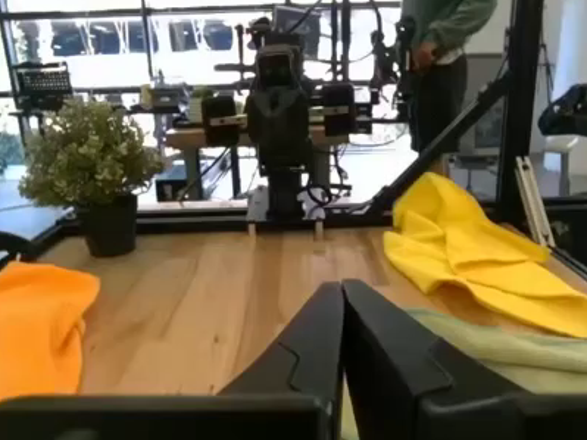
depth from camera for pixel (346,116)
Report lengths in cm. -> about 58.8cm
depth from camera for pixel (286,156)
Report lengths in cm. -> about 71.7cm
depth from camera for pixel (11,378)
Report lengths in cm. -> about 35.0cm
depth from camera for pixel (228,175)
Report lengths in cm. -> about 256.3cm
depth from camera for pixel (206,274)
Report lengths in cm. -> about 61.5cm
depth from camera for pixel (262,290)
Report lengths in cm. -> about 56.3cm
